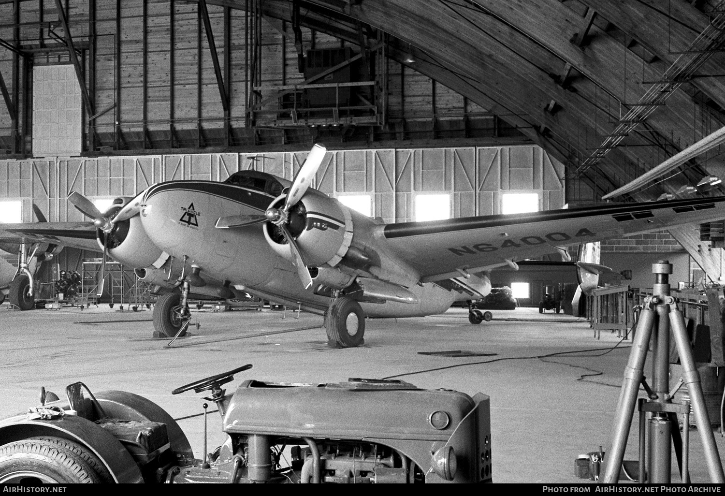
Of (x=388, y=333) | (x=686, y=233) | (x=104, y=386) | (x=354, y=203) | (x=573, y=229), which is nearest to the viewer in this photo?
(x=104, y=386)

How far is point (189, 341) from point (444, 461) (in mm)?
13918

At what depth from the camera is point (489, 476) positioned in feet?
12.6

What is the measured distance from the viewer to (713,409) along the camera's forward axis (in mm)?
7414

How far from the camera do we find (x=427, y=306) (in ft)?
68.4

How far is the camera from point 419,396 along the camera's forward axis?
12.5 ft

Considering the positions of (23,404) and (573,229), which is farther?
(573,229)

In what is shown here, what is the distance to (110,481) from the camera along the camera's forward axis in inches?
151

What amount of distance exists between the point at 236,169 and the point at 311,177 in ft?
81.5

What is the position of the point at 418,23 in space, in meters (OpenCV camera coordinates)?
(1.87, -7.52, 22.97)

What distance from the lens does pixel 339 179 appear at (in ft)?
120

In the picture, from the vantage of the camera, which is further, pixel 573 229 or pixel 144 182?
pixel 144 182

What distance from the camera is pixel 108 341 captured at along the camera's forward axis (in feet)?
54.6

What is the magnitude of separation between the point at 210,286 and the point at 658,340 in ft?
51.1

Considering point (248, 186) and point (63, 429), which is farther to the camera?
point (248, 186)

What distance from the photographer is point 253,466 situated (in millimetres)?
3752

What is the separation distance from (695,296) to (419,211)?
27066 millimetres

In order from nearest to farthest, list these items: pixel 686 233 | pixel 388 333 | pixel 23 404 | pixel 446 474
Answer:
pixel 446 474 → pixel 23 404 → pixel 388 333 → pixel 686 233

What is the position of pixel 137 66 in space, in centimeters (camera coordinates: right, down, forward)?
(-1266, -1016, 3850)

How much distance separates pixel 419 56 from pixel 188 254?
21799mm

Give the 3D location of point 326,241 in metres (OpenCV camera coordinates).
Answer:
(-0.73, -0.12, 13.98)

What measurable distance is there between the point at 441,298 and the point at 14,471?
1790 centimetres

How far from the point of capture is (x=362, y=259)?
49.0 feet
